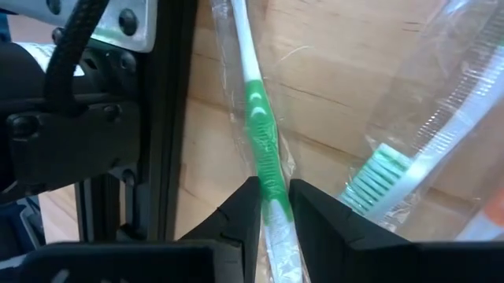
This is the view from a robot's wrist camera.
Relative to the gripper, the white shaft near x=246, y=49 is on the left.
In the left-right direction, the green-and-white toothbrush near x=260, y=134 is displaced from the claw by 8 millimeters to the left.
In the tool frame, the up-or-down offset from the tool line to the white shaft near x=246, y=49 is 56 millimeters up.
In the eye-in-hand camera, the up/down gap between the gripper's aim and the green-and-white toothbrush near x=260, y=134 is 25 millimeters up.
